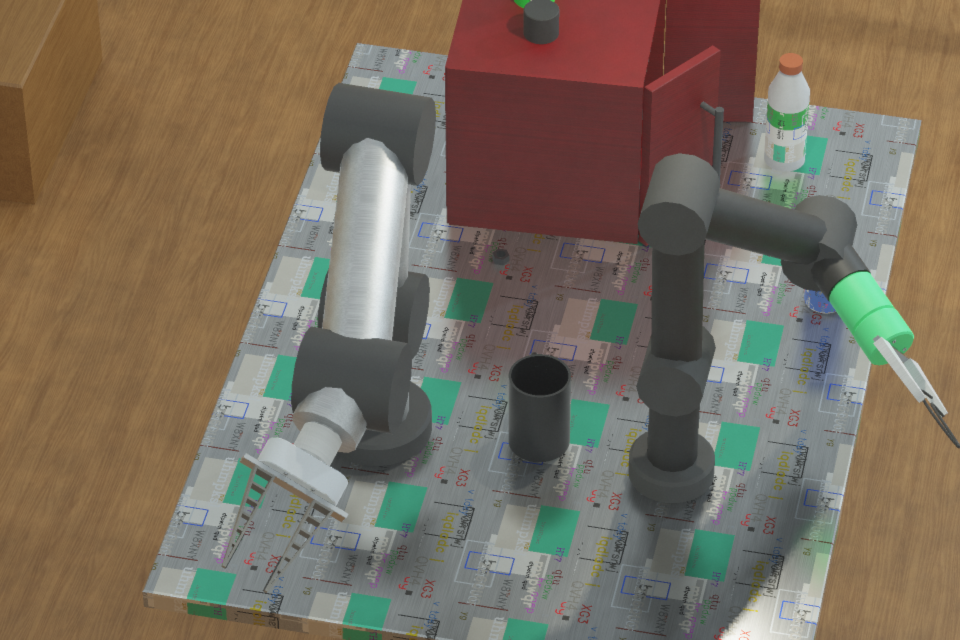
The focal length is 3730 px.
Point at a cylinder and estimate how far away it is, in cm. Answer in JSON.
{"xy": [541, 21], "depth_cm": 466.3}
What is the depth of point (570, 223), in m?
4.796
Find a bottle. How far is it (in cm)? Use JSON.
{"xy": [787, 116], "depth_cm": 484.2}
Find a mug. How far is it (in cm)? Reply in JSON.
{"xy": [539, 407], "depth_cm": 444.9}
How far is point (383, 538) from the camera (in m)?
4.418
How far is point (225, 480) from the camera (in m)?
4.489
